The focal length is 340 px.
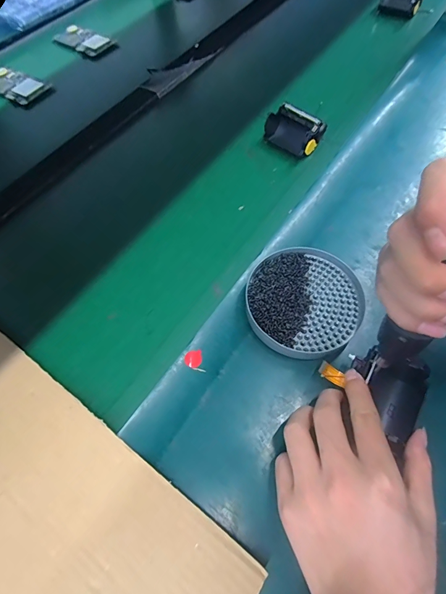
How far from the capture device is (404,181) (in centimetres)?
43.4

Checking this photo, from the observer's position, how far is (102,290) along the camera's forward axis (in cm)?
38.3

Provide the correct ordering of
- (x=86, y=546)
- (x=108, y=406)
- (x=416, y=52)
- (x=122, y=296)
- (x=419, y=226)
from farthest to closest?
(x=416, y=52), (x=122, y=296), (x=108, y=406), (x=86, y=546), (x=419, y=226)

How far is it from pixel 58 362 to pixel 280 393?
0.21 meters

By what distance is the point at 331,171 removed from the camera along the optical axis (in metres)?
0.44

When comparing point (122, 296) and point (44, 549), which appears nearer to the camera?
point (44, 549)

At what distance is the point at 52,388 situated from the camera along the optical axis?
321 mm

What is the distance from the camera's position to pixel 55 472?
0.936 ft

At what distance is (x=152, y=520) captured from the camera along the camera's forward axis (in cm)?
26.2

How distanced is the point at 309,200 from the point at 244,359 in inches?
8.45

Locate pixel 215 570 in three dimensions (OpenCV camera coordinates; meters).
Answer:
(-0.005, 0.193, 0.243)

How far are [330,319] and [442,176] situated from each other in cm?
18.8

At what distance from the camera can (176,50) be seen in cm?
97.3

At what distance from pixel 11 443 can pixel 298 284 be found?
0.30 m

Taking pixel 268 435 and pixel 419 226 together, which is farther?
pixel 268 435

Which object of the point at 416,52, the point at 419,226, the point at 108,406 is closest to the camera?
the point at 419,226

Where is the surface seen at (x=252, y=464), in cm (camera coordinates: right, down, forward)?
(2.5, 14.0, 28.9)

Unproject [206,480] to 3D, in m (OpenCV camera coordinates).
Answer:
(-0.014, 0.151, 0.283)

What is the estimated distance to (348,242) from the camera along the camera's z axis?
39.1 centimetres

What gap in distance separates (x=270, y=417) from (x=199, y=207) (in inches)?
10.69

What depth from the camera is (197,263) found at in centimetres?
39.4

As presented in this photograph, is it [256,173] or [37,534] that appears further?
[256,173]

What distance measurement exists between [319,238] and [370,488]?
0.26 meters
